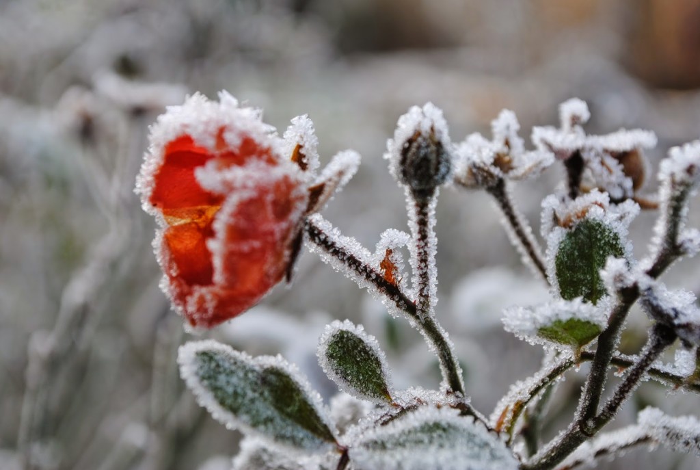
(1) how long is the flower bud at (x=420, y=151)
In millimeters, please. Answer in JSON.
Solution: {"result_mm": 15}
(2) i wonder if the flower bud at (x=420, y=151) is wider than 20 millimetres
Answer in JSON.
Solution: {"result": false}
